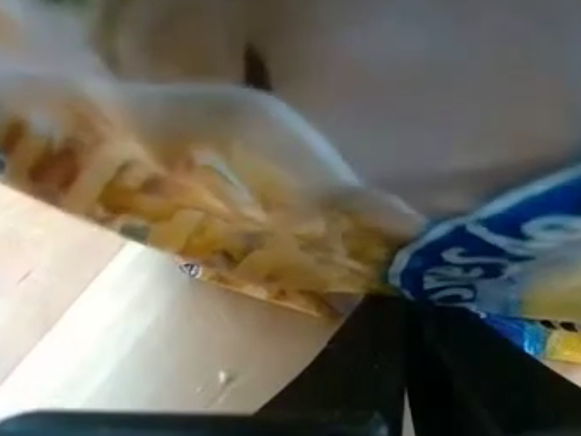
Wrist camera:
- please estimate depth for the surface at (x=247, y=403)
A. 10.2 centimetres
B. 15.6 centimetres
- A.
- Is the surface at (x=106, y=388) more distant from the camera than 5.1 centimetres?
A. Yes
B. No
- A.
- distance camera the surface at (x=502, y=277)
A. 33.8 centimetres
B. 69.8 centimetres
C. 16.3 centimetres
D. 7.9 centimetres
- D.
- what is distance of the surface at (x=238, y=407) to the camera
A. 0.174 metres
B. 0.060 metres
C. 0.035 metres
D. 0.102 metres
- D.
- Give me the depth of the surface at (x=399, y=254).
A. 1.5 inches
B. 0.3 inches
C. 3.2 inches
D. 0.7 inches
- C.
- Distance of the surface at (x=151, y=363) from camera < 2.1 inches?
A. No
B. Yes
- A.
